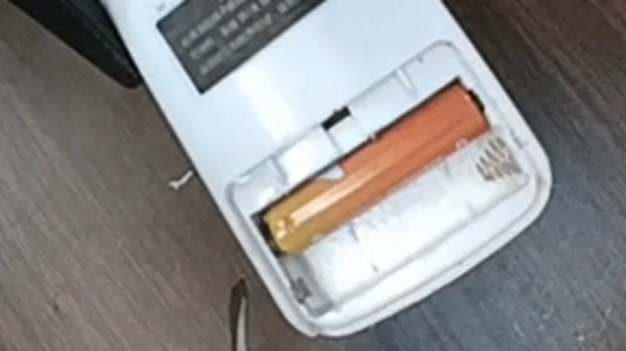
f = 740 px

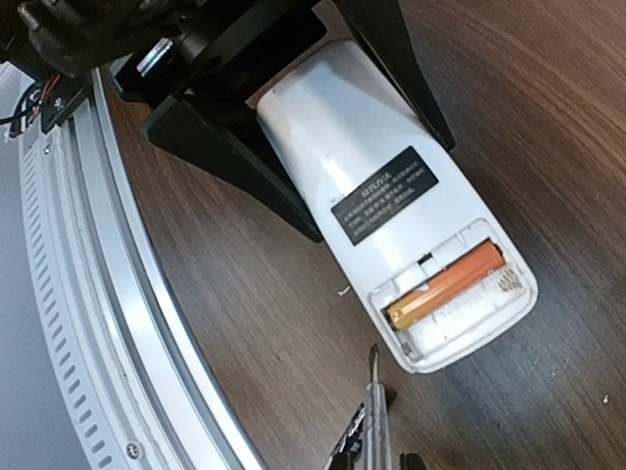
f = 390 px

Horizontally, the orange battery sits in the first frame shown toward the right.
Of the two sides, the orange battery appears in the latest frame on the right.
